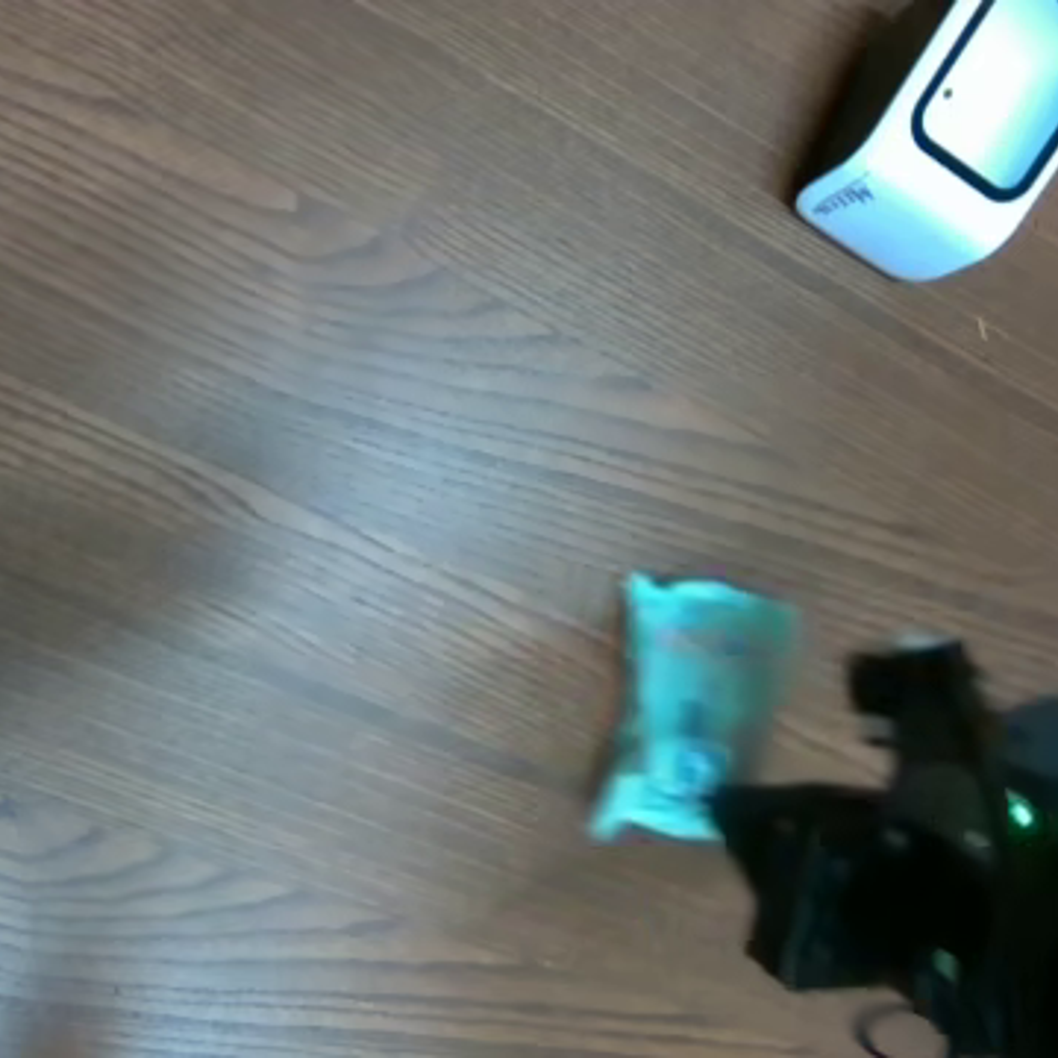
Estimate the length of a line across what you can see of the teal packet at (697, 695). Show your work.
Physical size ≈ 13.0 cm
Opposite edges: (678, 838), (713, 582)
Size in pixels = √((713 − 678)² + (838 − 582)²) = 258 px
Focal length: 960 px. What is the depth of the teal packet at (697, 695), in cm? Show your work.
Depth = focal length × physical size / size in pixels = 960 × 13.0 / 258 = 48.4 cm
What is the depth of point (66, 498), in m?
0.397
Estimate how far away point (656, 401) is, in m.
0.467
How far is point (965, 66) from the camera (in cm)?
41.5
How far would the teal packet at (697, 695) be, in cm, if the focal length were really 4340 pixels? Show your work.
Depth = focal length × physical size / size in pixels = 4340 × 13.0 / 258 = 218.7 cm
